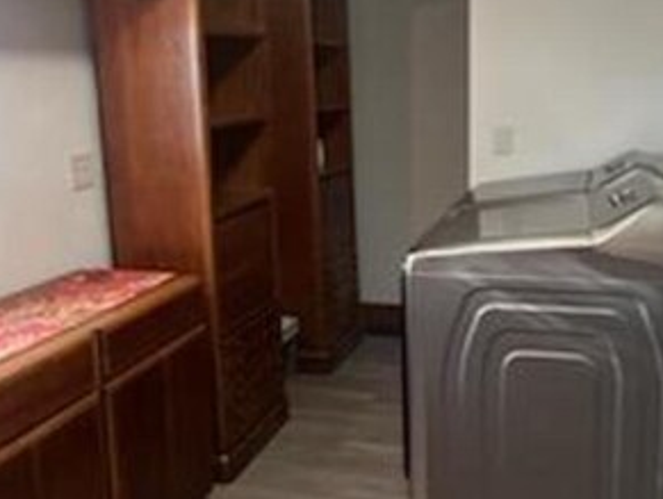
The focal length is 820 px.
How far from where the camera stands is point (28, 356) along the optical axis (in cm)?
200

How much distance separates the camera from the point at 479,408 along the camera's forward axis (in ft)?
7.25

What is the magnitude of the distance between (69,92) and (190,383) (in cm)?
105

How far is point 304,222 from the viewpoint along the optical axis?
4.04 meters

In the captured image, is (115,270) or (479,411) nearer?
(479,411)

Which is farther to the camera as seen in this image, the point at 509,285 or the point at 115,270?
the point at 115,270

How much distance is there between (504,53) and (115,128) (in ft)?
5.25

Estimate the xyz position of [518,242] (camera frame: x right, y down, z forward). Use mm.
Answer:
(498, -19, 2162)

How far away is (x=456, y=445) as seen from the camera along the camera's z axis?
7.39 feet

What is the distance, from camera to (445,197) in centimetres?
456

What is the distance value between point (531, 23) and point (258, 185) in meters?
1.33

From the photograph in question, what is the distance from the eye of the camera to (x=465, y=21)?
14.2 feet

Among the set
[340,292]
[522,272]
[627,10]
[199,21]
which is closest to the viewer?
[522,272]

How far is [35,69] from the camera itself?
2590mm

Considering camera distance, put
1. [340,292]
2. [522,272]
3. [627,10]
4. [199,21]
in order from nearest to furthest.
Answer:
[522,272] → [199,21] → [627,10] → [340,292]

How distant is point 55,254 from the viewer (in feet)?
8.93

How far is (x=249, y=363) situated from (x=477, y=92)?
1.47 metres

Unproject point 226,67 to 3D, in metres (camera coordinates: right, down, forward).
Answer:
(-0.44, -0.78, 3.51)

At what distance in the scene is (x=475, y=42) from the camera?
339cm

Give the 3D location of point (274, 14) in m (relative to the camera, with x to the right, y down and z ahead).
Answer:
(-0.26, -1.10, 3.84)

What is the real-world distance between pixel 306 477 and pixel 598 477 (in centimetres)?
128

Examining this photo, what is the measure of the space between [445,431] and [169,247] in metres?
1.19

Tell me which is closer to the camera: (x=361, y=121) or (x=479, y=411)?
(x=479, y=411)
